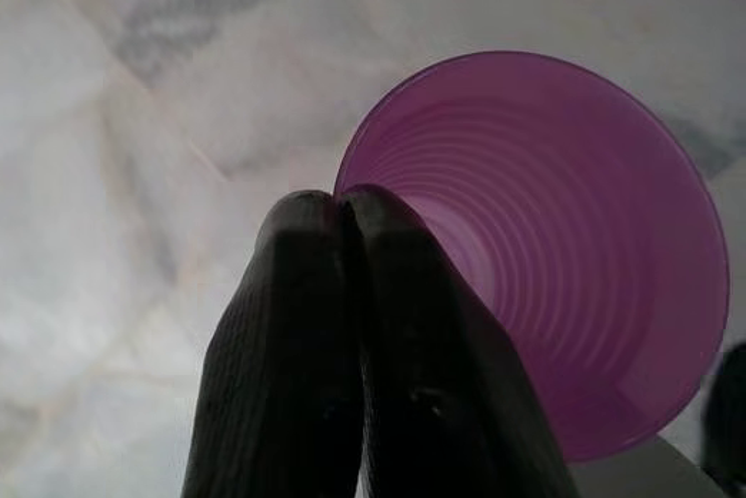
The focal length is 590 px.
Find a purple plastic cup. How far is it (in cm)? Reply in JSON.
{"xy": [560, 196], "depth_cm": 17.0}
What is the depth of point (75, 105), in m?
0.758
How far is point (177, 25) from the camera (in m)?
0.734
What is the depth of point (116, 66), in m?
0.750
